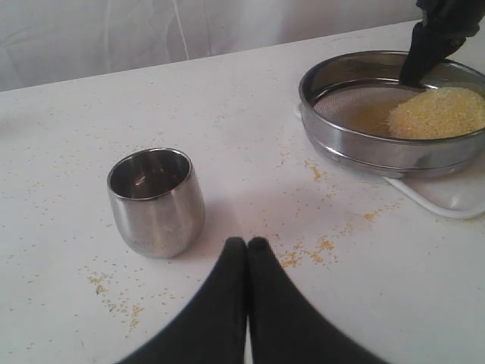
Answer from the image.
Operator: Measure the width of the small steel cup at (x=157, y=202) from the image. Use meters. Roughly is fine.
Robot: about 0.07 meters
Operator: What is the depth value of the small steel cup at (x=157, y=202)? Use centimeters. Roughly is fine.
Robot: about 26 centimeters
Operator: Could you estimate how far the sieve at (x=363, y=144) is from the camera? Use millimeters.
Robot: about 348 millimeters
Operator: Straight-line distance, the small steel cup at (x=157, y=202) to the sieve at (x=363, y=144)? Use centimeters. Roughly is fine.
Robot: about 20 centimeters
